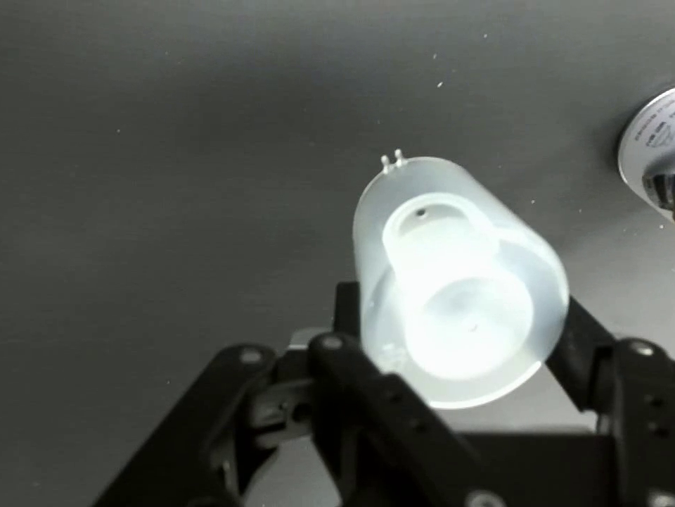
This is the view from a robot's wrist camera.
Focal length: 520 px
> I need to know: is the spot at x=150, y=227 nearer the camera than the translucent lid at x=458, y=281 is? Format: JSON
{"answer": false}
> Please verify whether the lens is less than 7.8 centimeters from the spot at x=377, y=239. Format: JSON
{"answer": false}
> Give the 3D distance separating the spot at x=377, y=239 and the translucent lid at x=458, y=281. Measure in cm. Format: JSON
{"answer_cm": 2.7}
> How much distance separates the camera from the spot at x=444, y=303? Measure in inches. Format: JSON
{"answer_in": 5.5}
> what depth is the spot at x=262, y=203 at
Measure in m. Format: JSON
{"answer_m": 0.280}
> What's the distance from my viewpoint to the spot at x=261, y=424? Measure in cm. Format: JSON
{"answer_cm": 11.3}
